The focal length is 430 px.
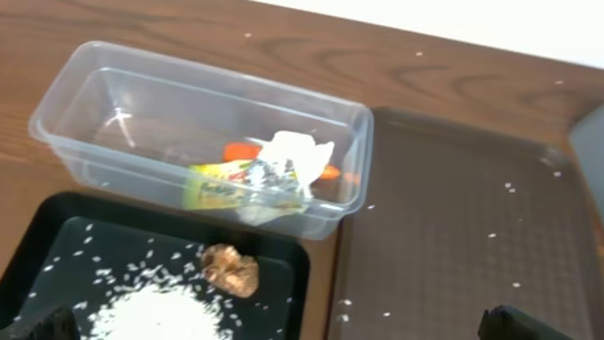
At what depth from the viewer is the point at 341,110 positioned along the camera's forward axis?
463 mm

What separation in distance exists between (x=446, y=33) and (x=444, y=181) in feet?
0.909

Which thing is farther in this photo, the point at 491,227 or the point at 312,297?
the point at 491,227

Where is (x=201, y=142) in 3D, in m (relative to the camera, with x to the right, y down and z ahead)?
(-0.121, -0.032, 0.513)

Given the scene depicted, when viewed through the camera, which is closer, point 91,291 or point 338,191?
point 91,291

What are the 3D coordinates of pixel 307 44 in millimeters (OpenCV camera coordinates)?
(7, -186, 637)

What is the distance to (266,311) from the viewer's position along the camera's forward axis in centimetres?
42.1

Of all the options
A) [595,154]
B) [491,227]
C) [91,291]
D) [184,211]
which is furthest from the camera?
[595,154]

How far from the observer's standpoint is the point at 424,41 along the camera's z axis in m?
0.681

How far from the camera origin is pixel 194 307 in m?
0.411

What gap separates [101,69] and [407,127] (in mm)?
382

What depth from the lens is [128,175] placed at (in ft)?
1.353

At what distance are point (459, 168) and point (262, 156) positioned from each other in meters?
0.258

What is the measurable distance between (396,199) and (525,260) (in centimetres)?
16.1

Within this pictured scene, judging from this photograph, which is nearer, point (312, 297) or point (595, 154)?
point (312, 297)

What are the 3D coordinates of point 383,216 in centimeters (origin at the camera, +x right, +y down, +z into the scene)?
(9.4, 5.4, 49.9)

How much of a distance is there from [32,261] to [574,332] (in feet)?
1.834

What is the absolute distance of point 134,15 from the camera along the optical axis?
615 millimetres

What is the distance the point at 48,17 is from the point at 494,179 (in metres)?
0.645

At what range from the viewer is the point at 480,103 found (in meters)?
0.627

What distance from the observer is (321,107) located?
1.528ft

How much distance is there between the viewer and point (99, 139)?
19.47 inches

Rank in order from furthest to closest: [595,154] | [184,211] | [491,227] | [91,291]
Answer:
[595,154]
[491,227]
[184,211]
[91,291]
